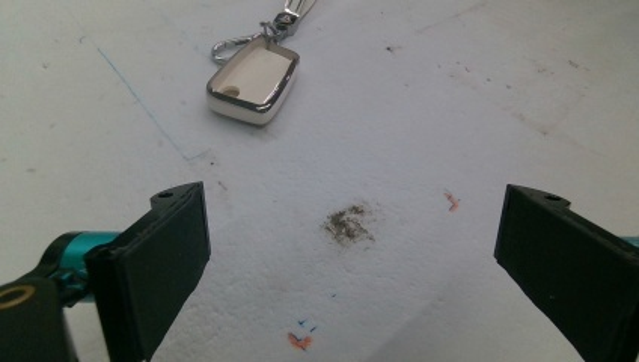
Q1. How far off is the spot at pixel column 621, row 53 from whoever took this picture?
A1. 27.8 centimetres

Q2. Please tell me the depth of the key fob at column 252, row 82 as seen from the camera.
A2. 19.5 centimetres

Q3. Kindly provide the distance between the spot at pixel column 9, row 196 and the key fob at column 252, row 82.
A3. 13.0 centimetres

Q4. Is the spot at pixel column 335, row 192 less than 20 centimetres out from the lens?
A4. yes

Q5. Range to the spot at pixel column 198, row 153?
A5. 17.2 centimetres

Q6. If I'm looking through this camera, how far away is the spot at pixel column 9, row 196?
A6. 14.9 centimetres

